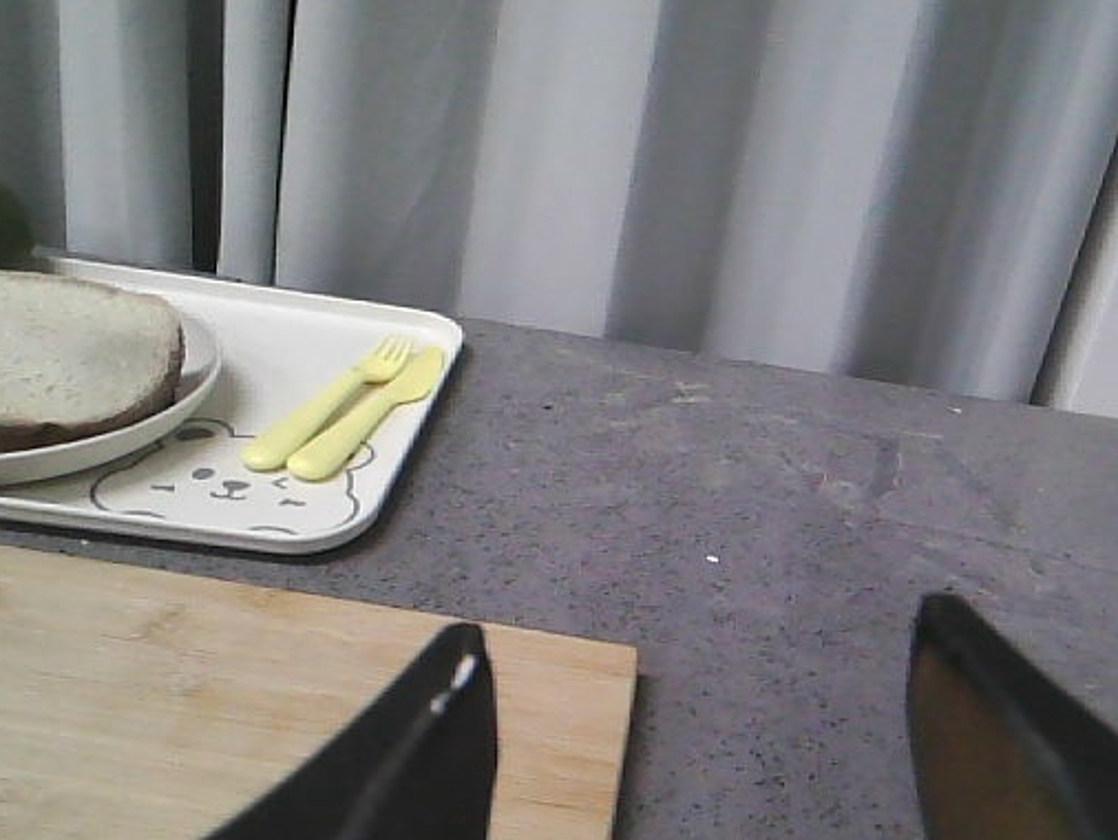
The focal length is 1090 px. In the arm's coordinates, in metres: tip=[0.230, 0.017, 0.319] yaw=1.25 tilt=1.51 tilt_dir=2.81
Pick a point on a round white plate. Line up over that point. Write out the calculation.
Round white plate: pixel (45, 463)
Going straight down, the gripper lands: below the picture
Gap right in the picture ≈ -0.260 m
Gap up in the picture ≈ 0.319 m
Picture right, in the arm's axes = (cos(yaw), sin(yaw)) = (cos(1.25), sin(1.25)) = (0.315, 0.949)
Picture up, in the arm's axes = (-sin(yaw), cos(yaw)) = (-0.949, 0.315)
Move = gap right × picture right + gap up × picture up = -0.260 × (0.315, 0.949) + 0.319 × (-0.949, 0.315) = (-0.385, -0.146) m
New position = tip + move = (0.230, 0.017) + (-0.385, -0.146) = (-0.155, -0.129) m
Length of the move = √((-0.385)² + (-0.146)²) = 0.412 m
Lined up before the move (within 0.02 m)? 0.412 ≥ 0.02, so no
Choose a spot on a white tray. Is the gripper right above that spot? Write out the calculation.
White tray: pixel (182, 489)
Going straight down, the gripper lands: below the picture
Gap right in the picture ≈ -0.212 m
Gap up in the picture ≈ 0.337 m
Picture right, in the arm's axes = (cos(yaw), sin(yaw)) = (cos(1.25), sin(1.25)) = (0.315, 0.949)
Picture up, in the arm's axes = (-sin(yaw), cos(yaw)) = (-0.949, 0.315)
Move = gap right × picture right + gap up × picture up = -0.212 × (0.315, 0.949) + 0.337 × (-0.949, 0.315) = (-0.387, -0.095) m
New position = tip + move = (0.230, 0.017) + (-0.387, -0.095) = (-0.157, -0.078) m
Length of the move = √((-0.387)² + (-0.095)²) = 0.398 m
Lined up (within 0.02 m)? 0.398 ≥ 0.02, so no
